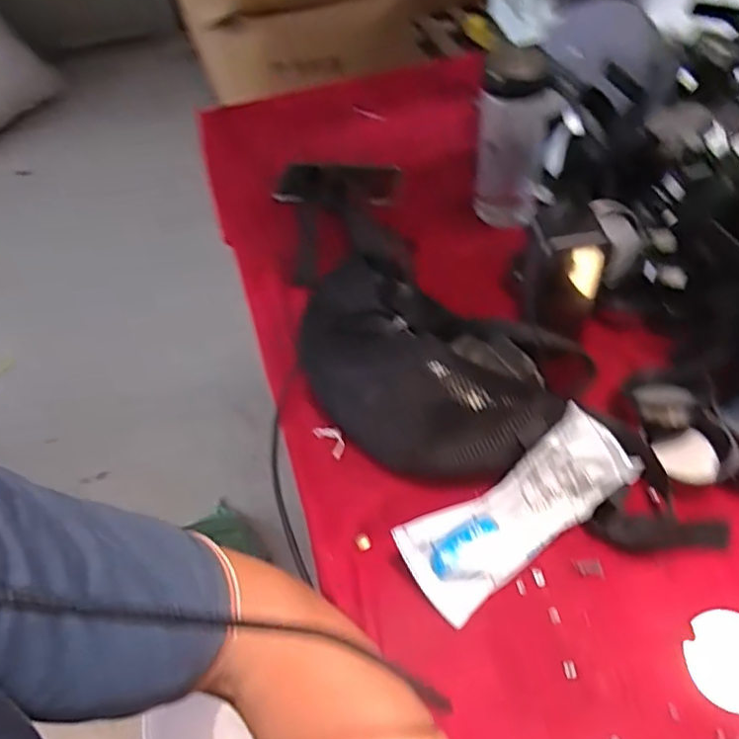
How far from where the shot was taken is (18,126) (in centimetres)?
244.6

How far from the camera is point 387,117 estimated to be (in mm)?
883

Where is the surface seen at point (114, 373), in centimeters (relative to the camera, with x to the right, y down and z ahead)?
(-72.5, 2.1, 180.8)

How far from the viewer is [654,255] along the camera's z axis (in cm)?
54.4

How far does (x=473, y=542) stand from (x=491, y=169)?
463 mm

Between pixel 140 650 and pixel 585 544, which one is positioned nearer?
pixel 140 650

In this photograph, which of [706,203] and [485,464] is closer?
[485,464]

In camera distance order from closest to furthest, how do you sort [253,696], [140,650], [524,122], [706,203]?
[140,650]
[253,696]
[706,203]
[524,122]

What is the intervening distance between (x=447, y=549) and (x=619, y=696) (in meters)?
0.15

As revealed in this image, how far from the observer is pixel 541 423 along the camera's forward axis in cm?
45.2

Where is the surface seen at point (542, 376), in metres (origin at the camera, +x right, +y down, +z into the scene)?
(0.147, 0.007, 0.493)

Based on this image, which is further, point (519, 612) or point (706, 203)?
point (706, 203)

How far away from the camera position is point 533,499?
0.43 meters

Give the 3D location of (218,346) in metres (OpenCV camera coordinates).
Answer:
(-0.425, -0.060, 1.781)

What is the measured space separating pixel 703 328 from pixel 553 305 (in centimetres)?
13.2

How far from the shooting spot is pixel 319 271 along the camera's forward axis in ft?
2.04

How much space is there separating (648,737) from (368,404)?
313mm

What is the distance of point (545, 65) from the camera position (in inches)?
22.67

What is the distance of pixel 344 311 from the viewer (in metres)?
0.54

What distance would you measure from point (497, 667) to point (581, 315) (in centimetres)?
29.8

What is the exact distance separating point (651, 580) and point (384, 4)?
2338mm

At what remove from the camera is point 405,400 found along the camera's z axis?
497 millimetres

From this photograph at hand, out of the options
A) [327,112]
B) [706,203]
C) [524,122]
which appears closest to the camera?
[706,203]
